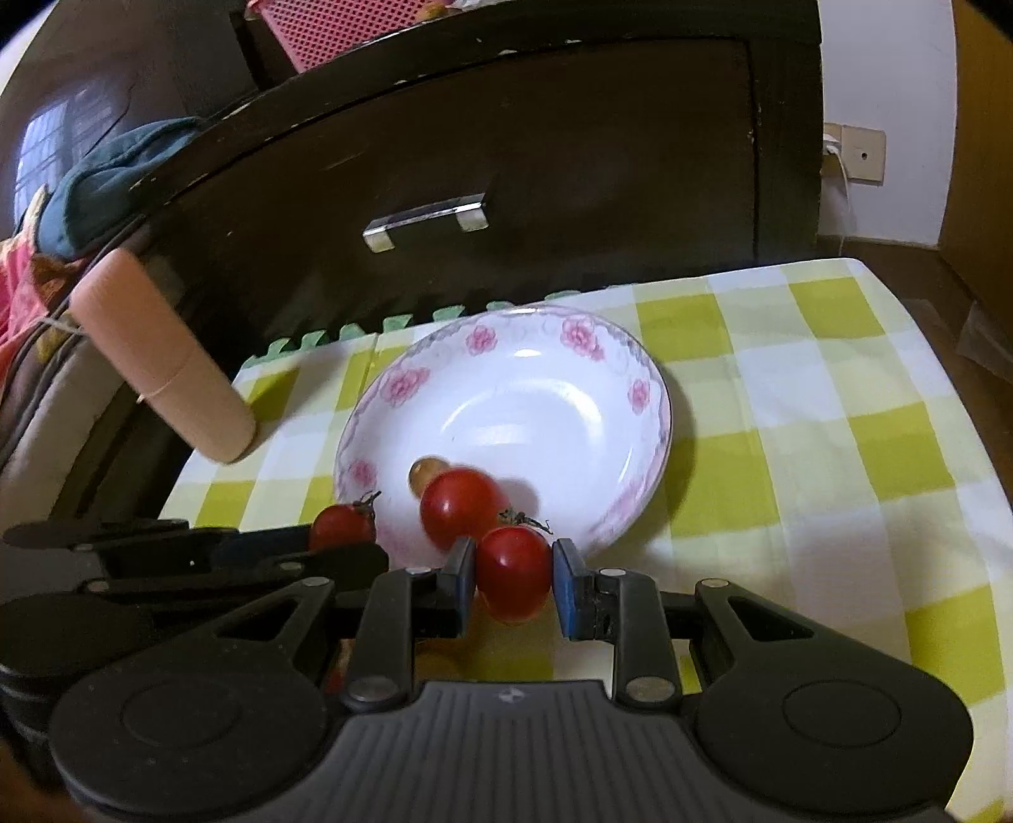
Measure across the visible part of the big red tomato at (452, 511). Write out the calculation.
Actual size ~ 4.0 cm
Edges: (425, 532), (494, 480)
Size in pixels = sqrt((494 - 425)**2 + (532 - 480)**2) = 86 px
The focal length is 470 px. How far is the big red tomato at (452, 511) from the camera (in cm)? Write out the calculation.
Depth = focal length * actual size / size in pixels = 470 * 4.0 / 86 = 21.9 cm
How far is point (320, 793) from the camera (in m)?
0.036
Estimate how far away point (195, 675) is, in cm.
5.0
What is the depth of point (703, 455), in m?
0.229
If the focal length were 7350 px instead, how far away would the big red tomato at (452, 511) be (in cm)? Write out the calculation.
Depth = focal length * actual size / size in pixels = 7350 * 4.0 / 86 = 341.9 cm
